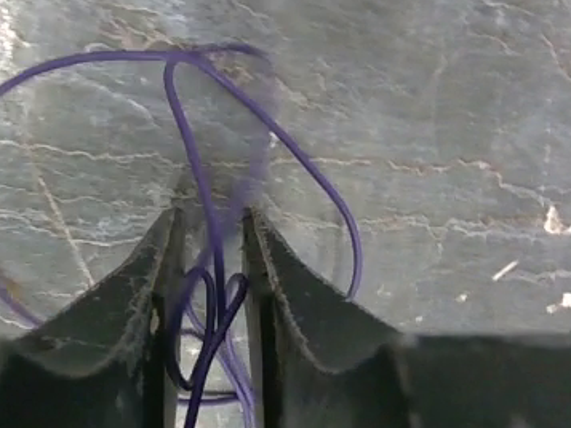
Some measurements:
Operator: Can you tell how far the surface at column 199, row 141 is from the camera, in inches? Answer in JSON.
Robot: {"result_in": 5.8}
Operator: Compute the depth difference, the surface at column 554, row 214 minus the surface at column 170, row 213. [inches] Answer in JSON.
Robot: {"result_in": 1.1}
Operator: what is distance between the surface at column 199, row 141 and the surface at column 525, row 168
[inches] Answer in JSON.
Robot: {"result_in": 3.3}
